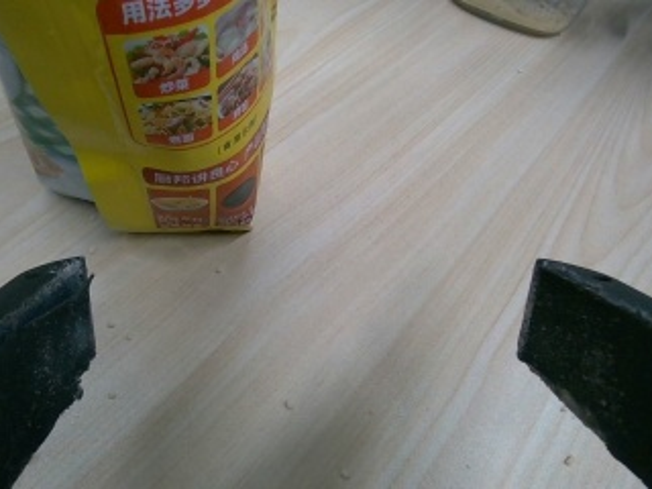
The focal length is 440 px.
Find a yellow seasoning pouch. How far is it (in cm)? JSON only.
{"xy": [135, 76], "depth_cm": 8.0}
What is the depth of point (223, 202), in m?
0.13
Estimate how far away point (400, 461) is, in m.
0.12
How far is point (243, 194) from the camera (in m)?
0.13
